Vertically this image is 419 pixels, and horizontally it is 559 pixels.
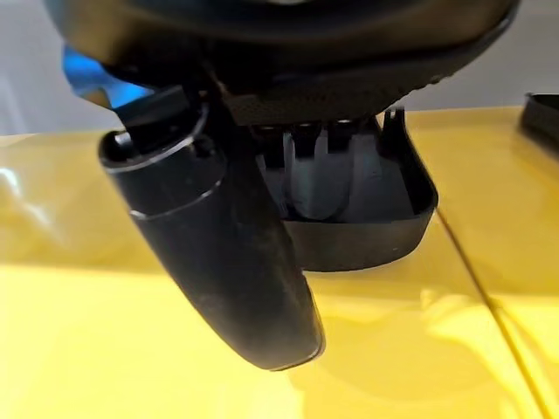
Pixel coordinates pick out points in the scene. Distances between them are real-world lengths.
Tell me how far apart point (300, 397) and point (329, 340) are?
0.03 meters

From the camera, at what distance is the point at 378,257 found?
17.4 centimetres

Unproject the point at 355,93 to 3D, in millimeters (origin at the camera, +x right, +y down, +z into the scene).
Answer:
(17, -27, 58)

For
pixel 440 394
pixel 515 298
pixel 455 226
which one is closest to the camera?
pixel 440 394

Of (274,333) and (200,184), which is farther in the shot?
(274,333)

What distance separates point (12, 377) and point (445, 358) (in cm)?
23.0

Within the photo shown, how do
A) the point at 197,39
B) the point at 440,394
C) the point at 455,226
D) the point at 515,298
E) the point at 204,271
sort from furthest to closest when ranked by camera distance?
the point at 455,226 → the point at 515,298 → the point at 440,394 → the point at 204,271 → the point at 197,39

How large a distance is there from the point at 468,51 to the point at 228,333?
0.09m

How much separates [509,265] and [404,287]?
0.07 meters

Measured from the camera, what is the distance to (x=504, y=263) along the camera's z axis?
0.18 meters

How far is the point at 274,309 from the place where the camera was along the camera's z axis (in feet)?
0.27

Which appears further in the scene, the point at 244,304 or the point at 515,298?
the point at 515,298

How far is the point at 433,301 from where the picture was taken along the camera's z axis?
156 millimetres

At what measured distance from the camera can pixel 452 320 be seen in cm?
14.5

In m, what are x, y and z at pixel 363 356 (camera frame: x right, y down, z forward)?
(0.043, 0.071, 0.134)

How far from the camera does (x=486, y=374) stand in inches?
4.74

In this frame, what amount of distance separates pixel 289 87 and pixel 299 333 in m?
0.07

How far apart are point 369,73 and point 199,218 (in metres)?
0.05

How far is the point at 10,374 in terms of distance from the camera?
143 millimetres

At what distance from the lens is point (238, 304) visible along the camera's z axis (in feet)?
0.25

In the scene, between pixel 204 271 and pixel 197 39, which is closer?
pixel 197 39

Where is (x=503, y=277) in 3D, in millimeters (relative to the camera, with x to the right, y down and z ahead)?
(142, 38, 167)

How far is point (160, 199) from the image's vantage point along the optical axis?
0.192 ft
